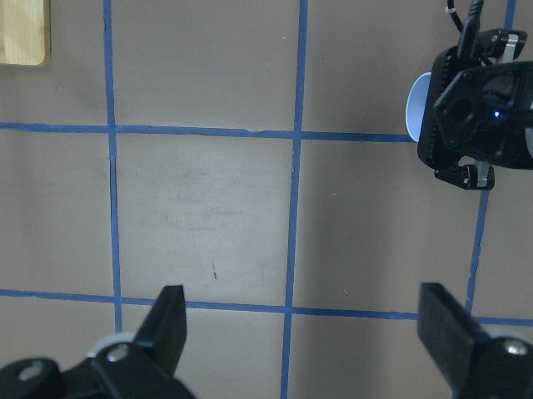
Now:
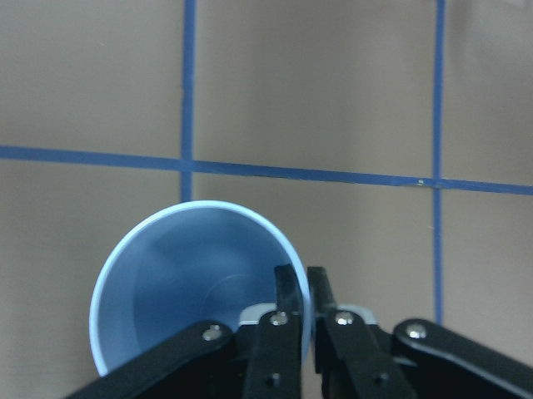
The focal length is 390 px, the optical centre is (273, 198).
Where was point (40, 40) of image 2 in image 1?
out of view
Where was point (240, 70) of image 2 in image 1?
out of view
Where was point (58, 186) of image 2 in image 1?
out of view
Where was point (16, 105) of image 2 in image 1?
out of view
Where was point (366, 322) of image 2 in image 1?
on the gripper
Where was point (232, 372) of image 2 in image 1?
on the gripper
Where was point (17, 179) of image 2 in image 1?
out of view
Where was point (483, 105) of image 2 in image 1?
out of view
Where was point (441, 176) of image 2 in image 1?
out of view
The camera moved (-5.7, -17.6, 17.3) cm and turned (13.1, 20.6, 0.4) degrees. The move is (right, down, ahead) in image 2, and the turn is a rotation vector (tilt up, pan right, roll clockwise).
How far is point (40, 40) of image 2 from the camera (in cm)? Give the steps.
Match in image 1: out of view, so can't triangulate
Estimated depth ≈ 28.5 cm
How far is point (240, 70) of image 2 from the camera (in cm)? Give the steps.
Match in image 1: out of view, so can't triangulate
Estimated depth ≈ 32.7 cm
